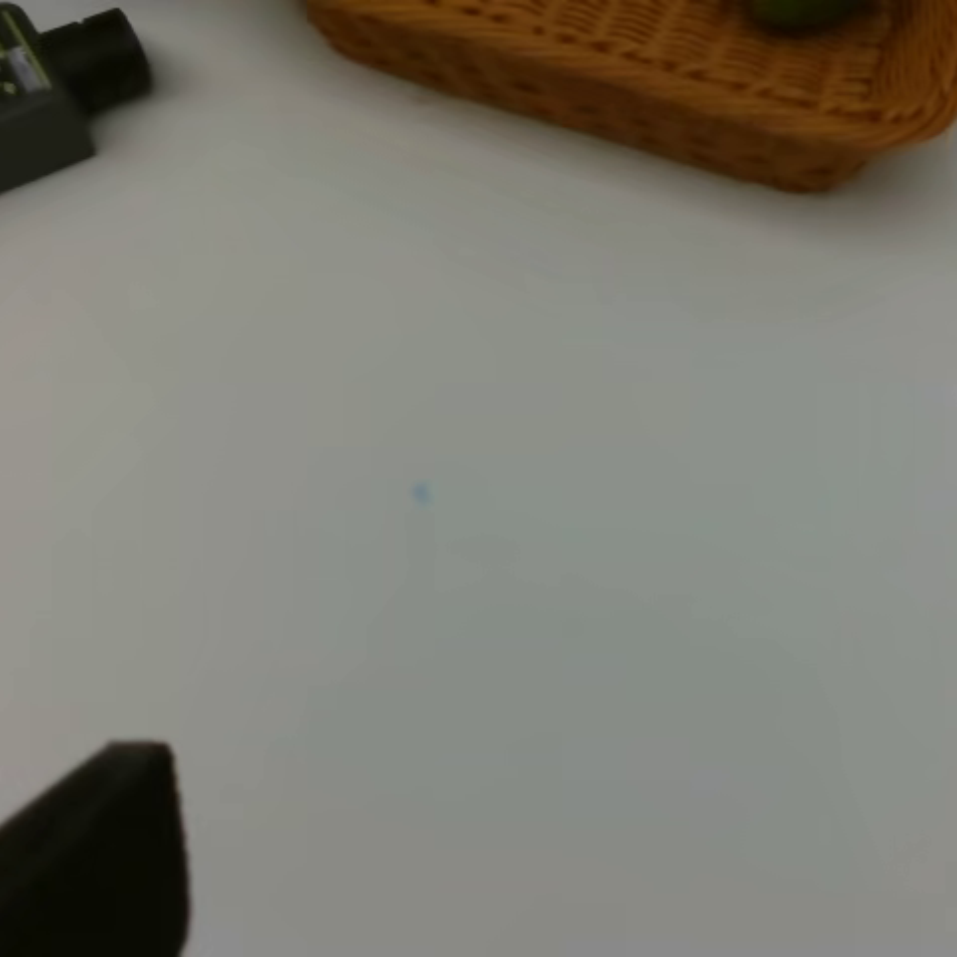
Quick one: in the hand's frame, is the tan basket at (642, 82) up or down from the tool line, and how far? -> Move 43 mm up.
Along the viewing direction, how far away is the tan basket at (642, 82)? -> It's 442 mm away.
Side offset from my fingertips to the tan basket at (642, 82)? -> Approximately 26 mm right.
